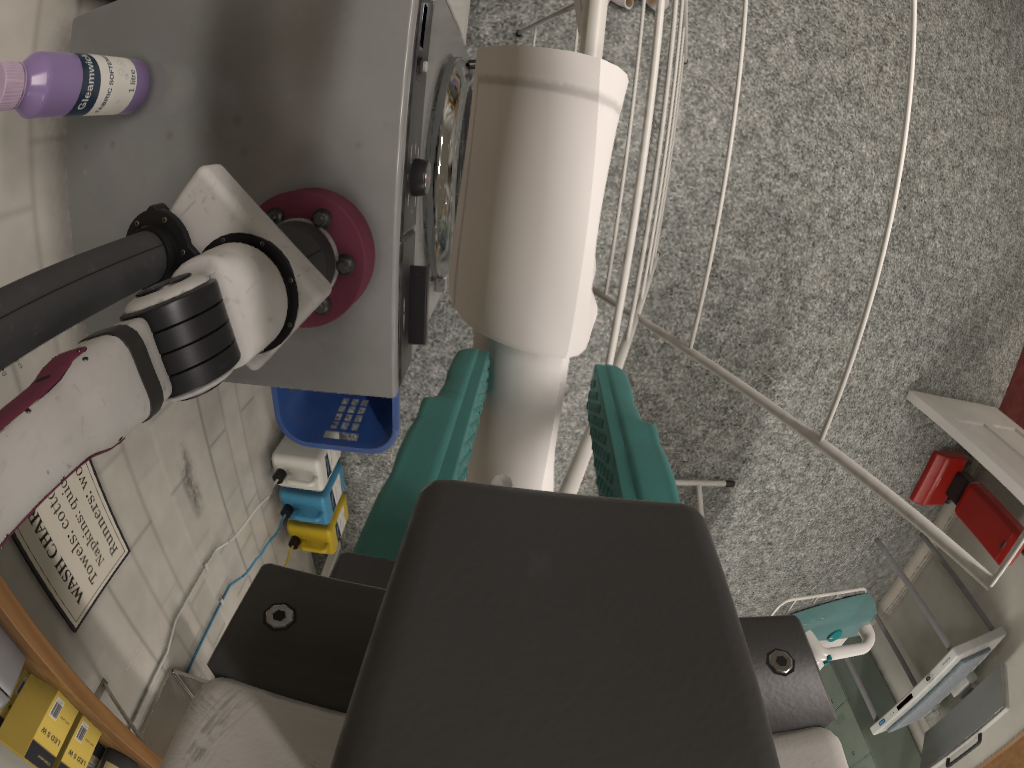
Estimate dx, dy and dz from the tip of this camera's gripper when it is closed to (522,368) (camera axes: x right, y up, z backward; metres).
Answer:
(-0.006, 0.003, 0.010)

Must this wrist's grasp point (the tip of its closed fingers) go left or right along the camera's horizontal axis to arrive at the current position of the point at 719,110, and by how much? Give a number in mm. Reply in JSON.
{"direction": "right", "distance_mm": 606}

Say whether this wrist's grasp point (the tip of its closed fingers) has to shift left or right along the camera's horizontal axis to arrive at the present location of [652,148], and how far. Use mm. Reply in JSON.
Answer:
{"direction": "right", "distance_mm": 398}

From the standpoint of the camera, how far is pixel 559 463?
1.750 metres

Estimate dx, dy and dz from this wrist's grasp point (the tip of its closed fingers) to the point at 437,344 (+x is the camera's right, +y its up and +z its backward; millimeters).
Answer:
(-246, 124, -1372)

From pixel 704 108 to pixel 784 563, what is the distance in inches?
81.06

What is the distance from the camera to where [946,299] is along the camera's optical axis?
144.3cm

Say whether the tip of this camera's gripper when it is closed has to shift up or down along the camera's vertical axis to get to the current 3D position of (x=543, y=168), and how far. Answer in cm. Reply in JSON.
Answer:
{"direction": "up", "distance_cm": 5.9}

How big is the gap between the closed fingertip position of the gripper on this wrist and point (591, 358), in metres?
1.421

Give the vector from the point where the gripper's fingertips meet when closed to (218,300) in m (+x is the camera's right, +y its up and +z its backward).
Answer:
(-0.222, 0.059, -0.140)

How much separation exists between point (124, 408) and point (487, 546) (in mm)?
291

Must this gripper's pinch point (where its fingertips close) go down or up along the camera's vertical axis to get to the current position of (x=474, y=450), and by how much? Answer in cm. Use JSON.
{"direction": "down", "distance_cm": 2.8}

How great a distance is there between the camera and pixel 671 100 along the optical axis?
0.706 metres

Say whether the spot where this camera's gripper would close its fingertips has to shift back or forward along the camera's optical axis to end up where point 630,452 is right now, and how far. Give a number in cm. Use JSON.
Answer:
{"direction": "back", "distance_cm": 5.3}

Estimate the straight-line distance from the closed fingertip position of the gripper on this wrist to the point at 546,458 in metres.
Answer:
0.028

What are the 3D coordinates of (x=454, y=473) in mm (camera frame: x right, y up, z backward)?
(-12, -19, -103)

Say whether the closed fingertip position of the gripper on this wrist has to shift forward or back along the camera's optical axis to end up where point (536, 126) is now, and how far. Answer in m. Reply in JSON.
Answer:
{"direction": "back", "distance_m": 0.043}

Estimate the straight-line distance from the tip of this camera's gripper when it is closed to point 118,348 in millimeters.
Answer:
254

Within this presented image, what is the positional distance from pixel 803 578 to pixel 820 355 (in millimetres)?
1328

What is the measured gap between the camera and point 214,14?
41.7cm
